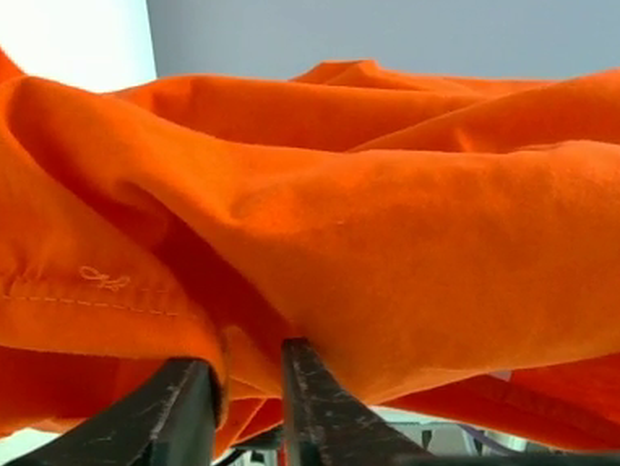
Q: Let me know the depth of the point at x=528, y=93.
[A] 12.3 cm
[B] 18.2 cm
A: B
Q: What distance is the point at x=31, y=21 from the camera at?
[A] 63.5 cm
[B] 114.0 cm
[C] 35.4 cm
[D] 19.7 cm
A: C
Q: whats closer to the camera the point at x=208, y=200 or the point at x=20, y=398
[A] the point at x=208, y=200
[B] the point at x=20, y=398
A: A
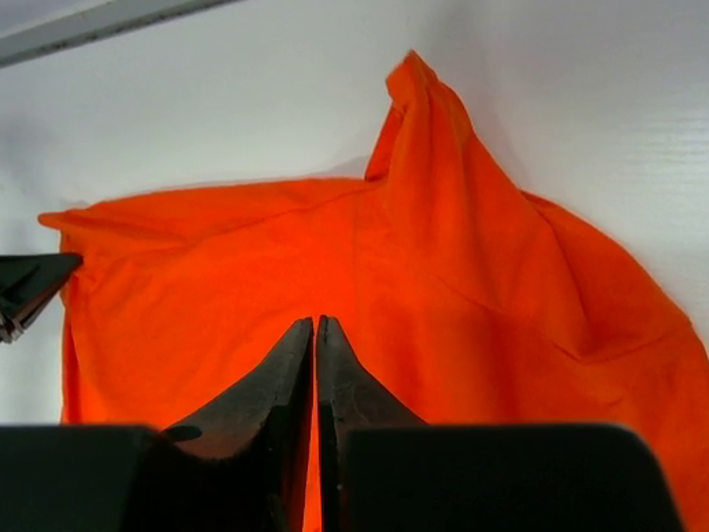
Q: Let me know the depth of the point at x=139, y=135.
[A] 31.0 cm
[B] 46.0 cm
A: B
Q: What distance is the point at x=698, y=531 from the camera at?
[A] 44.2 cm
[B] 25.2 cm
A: B
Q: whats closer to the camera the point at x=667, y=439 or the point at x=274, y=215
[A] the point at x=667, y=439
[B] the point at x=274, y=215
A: A
